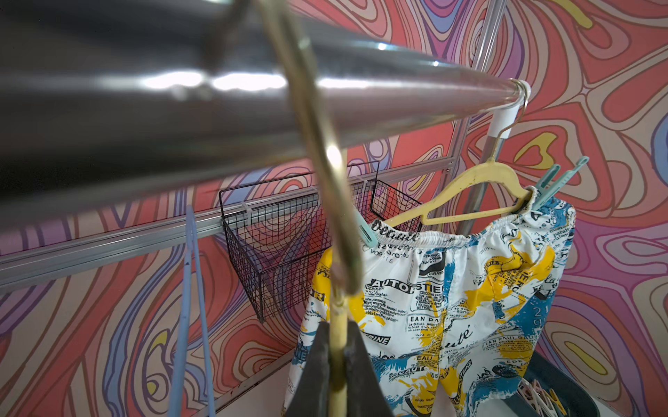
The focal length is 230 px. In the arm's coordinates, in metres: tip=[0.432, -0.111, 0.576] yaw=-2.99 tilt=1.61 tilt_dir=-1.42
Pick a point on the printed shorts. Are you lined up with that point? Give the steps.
Printed shorts: pixel (451, 289)
Going straight down, the gripper lands at: (335, 337)
Gap right in the image ≈ 0.173 m
Gap up in the image ≈ 0.183 m
Image right, in the arm's axes = (cos(yaw), sin(yaw)) = (cos(-2.99), sin(-2.99)) = (-0.989, -0.151)
Image up, in the arm's axes = (-sin(yaw), cos(yaw)) = (0.151, -0.989)
Move = gap right * image right + gap up * image up = 0.173 * (-0.989, -0.151) + 0.183 * (0.151, -0.989) = (-0.143, -0.207) m
New position = tip + move = (0.432, -0.111) + (-0.143, -0.207) = (0.289, -0.318) m
Length of the move = sqrt((-0.143)^2 + (-0.207)^2) = 0.252 m
Lined up (within 0.02 m)? 0.252 >= 0.02, so no
